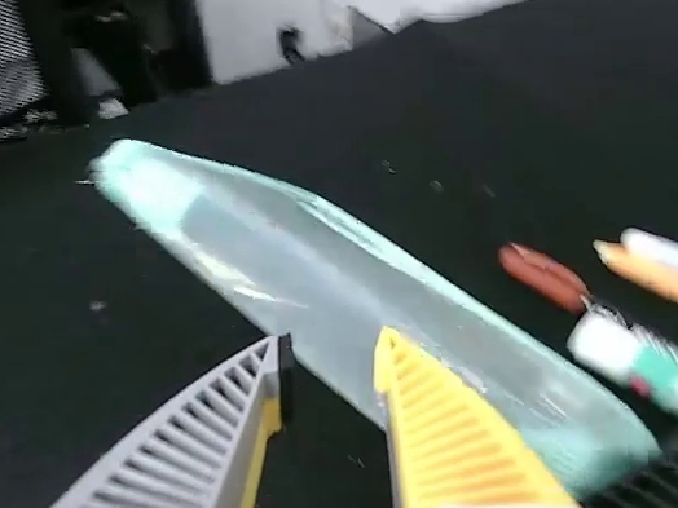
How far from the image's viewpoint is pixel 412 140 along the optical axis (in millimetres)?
379

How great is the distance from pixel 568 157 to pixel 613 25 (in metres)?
0.184

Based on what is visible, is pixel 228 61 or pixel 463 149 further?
pixel 228 61

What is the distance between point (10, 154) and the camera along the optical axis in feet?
1.331

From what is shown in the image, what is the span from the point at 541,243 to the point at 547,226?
0.014 m

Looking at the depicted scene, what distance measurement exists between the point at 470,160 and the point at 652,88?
0.146 m

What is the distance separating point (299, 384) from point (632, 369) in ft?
0.435

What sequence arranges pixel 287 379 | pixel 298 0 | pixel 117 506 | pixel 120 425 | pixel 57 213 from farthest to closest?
pixel 298 0 > pixel 57 213 > pixel 120 425 > pixel 287 379 > pixel 117 506

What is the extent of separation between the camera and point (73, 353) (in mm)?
277

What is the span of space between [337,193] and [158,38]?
162.7 centimetres

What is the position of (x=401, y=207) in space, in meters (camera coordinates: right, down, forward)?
(0.035, -0.026, 0.333)

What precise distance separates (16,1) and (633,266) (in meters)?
0.528

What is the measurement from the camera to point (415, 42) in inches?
18.70

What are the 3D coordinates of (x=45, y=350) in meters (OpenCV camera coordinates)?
(-0.141, 0.047, 0.280)

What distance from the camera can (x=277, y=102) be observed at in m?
0.426

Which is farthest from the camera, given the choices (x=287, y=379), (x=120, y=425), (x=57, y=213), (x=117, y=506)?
(x=57, y=213)

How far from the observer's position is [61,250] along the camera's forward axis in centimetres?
33.0

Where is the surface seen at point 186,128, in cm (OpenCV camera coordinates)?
(-10.7, -8.8, 41.1)

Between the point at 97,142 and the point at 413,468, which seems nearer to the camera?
the point at 413,468

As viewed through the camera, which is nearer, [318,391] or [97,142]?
[318,391]

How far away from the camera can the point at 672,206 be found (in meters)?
0.317

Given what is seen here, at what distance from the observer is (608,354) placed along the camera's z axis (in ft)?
0.770

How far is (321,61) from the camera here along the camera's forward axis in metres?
0.465
